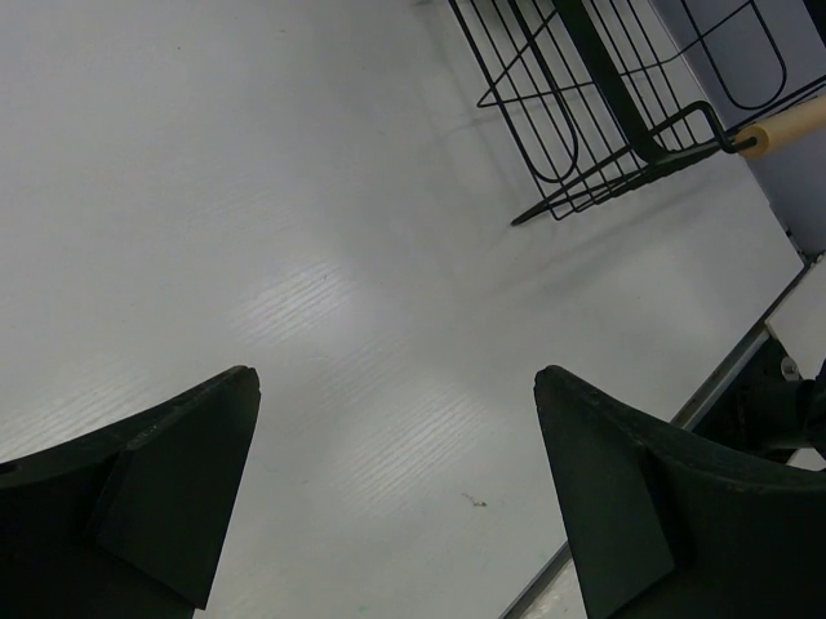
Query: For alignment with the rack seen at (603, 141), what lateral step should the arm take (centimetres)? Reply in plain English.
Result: With respect to the gripper tips, the lateral displacement of the rack seen at (603, 141) is 19 cm to the right.
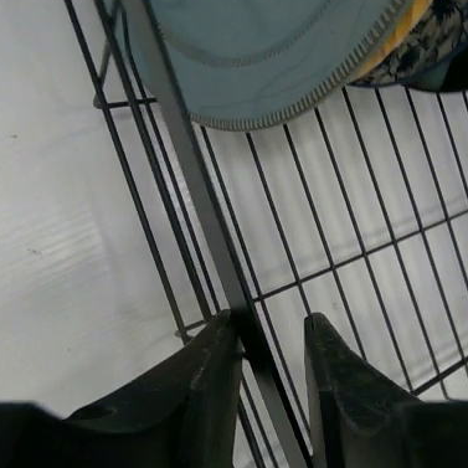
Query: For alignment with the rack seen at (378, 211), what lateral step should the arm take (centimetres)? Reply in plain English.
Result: With respect to the gripper tips, the lateral displacement of the rack seen at (378, 211) is 6 cm to the right.
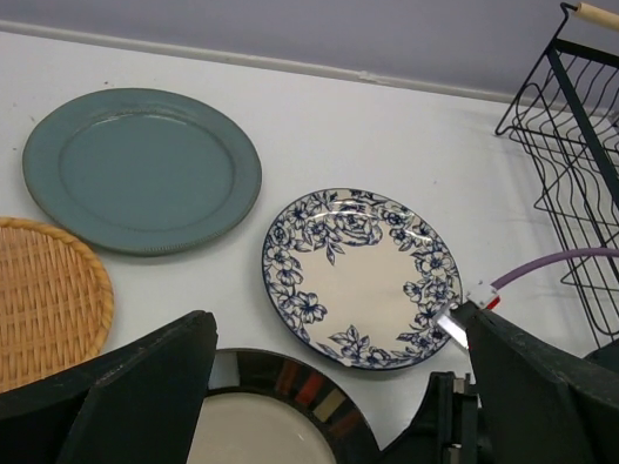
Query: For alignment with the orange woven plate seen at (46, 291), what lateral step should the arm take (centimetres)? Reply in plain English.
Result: With respect to the gripper tips, the lateral displacement of the orange woven plate seen at (46, 291) is 25 cm to the left.
